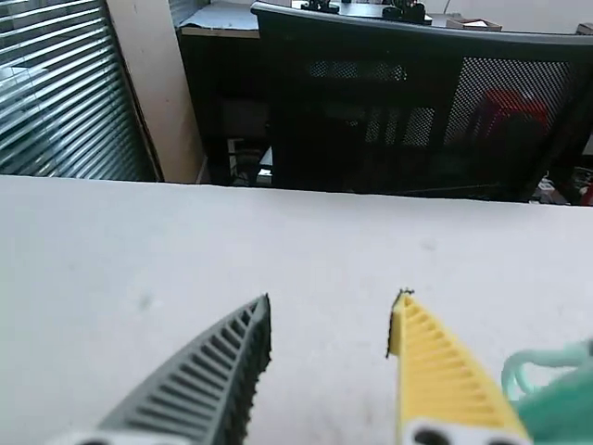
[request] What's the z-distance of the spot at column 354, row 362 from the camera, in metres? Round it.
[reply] 0.32 metres
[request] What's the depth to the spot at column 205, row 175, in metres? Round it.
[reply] 1.48 metres
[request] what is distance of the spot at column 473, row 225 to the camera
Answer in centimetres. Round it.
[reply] 48 centimetres
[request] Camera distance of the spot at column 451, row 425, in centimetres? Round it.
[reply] 8 centimetres
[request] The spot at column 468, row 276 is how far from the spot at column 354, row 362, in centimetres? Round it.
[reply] 16 centimetres
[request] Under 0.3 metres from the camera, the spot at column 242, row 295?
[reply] nope
